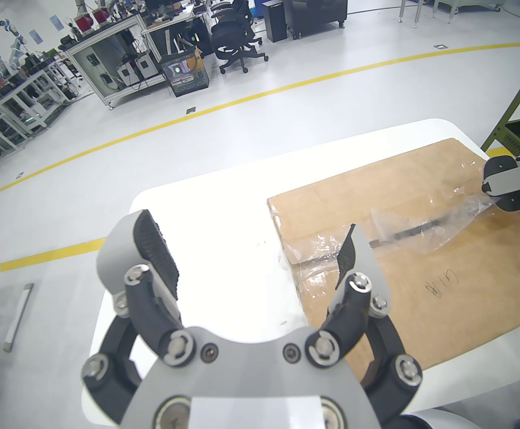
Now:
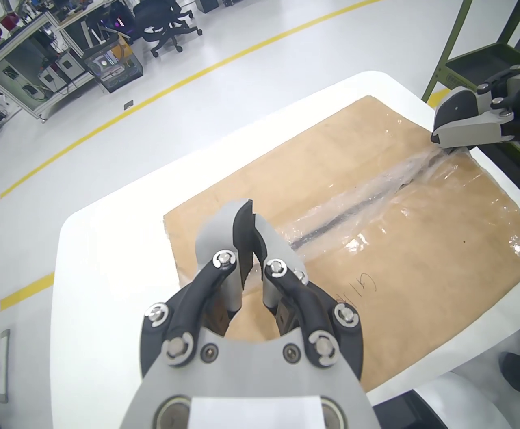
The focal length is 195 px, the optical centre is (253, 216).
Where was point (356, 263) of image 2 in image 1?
[443, 261]
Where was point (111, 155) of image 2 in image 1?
[166, 150]
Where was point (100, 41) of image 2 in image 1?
[179, 50]
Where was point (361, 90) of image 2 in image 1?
[430, 133]
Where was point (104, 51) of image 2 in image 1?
[180, 60]
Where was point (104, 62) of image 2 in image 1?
[177, 69]
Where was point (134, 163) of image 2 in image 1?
[186, 161]
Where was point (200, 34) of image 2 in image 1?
[266, 60]
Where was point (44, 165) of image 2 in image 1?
[104, 146]
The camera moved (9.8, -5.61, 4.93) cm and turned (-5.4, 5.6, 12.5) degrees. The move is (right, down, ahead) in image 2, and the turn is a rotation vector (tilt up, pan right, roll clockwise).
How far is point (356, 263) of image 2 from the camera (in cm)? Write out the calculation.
Same point in image 1: (443, 261)
Lens distortion: too large to triangulate
Depth by eye ≈ 17.0 cm
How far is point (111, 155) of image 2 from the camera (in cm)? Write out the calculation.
Same point in image 1: (166, 150)
Lens distortion: too large to triangulate
Depth by eye ≈ 166.2 cm
